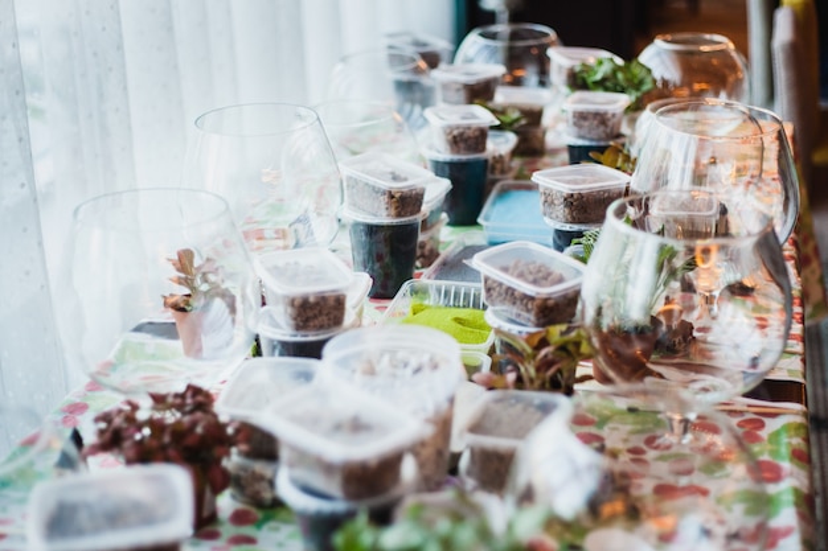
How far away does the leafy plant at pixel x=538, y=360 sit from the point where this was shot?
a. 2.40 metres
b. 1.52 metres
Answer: b
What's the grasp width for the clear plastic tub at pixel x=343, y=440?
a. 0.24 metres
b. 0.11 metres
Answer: b
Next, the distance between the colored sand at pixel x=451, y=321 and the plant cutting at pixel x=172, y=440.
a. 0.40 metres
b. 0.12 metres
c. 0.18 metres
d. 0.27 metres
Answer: a
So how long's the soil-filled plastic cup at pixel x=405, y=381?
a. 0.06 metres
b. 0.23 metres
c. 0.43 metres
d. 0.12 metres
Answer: d
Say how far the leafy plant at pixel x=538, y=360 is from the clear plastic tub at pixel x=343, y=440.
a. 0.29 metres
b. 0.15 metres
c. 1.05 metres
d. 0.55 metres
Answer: a
